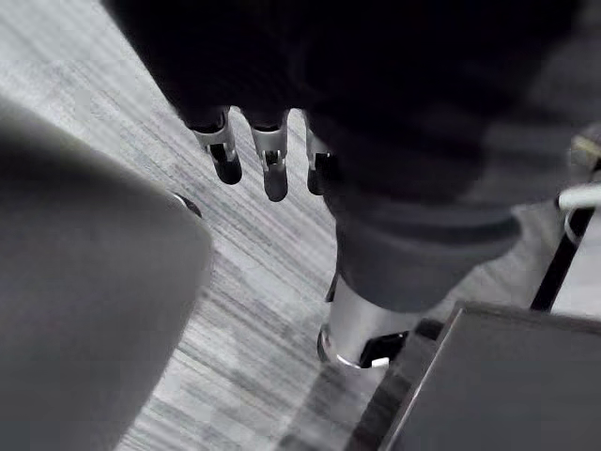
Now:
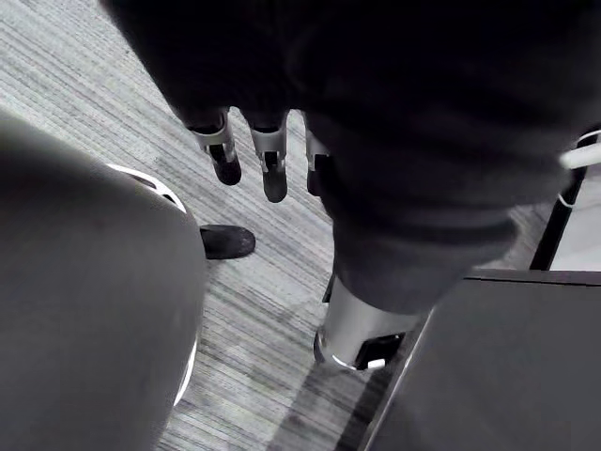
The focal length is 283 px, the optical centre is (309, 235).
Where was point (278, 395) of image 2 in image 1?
[277, 412]
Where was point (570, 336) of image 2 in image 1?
[589, 381]
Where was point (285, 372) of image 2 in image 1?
[285, 388]
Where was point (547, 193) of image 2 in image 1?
on the gripper
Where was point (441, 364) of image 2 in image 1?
[452, 396]
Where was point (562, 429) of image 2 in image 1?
out of view
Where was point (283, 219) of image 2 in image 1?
[293, 233]
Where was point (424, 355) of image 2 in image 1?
[434, 385]
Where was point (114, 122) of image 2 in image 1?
[131, 126]
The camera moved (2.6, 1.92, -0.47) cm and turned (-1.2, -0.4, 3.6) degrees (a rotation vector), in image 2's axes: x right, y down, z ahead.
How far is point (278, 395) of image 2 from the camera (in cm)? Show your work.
Match in image 1: (277, 412)
Lens distortion: small
Without the rotation = (277, 412) rotated by (1.2, 0.4, -3.6) degrees = (290, 405)
Disparity in x = 290 - 278 = 12 px
Pixels from centre = 290 - 309 = -19 px
Depth = (focal length * move right - pixels from centre * move ahead) / disparity = (283 * 2.6 - (-19) * (-0.47)) / 12 = (735.8 - 8.93) / 12 = 726.87 / 12 = 60.6 cm
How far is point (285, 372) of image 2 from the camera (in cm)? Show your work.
Match in image 1: (285, 388)
Lens distortion: small
Without the rotation = (285, 388) rotated by (1.2, 0.4, -3.6) degrees = (297, 381)
Disparity in x = 297 - 285 = 12 px
Pixels from centre = 297 - 309 = -12 px
Depth = (focal length * move right - pixels from centre * move ahead) / disparity = (283 * 2.6 - (-12) * (-0.47)) / 12 = (735.8 - 5.64) / 12 = 730.16 / 12 = 60.8 cm
